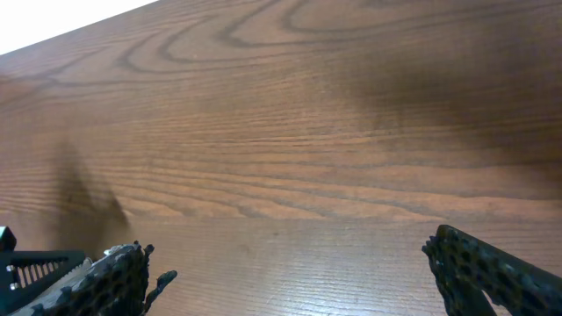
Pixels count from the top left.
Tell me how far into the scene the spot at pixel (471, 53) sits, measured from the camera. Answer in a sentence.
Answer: Its depth is about 27.7 cm.
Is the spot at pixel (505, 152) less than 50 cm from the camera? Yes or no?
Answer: Yes.
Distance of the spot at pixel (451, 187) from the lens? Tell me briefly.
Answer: Roughly 25.9 cm from the viewpoint.
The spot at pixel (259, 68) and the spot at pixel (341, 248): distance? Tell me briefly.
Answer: Estimated: 23.9 cm.
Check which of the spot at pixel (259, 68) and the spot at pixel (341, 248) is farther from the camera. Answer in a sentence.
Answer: That would be the spot at pixel (259, 68).
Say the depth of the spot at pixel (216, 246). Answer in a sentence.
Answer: It's 33.5 cm away.
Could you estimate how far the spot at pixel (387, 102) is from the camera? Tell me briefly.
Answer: Roughly 29.7 cm from the viewpoint.
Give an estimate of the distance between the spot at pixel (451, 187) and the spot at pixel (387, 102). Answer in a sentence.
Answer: The distance is about 10.3 cm.
